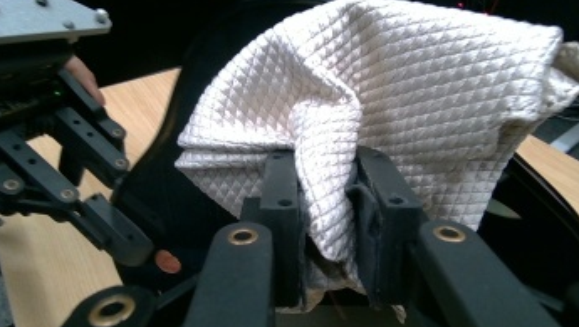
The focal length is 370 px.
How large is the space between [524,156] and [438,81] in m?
0.47

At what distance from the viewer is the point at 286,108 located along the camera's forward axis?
100mm

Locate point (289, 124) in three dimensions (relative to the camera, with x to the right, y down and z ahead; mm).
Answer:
(0, -11, 101)

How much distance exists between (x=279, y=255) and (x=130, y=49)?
4.282ft

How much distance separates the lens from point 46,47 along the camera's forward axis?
168mm

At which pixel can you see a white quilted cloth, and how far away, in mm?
(408, 76), 89 mm

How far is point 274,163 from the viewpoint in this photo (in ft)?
0.30

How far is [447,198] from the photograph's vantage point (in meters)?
0.10

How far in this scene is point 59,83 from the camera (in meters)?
0.20

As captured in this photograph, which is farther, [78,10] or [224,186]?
[78,10]

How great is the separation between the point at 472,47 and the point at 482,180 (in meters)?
0.03

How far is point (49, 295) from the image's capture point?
285mm

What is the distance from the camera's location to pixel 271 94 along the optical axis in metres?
0.10

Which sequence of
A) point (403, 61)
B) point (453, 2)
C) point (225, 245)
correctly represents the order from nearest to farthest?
1. point (225, 245)
2. point (403, 61)
3. point (453, 2)

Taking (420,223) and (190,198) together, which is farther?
(190,198)

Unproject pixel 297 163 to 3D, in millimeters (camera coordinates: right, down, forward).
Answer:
(2, 0, 92)

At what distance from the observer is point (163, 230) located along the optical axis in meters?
0.18

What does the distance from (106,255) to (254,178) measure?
0.26m
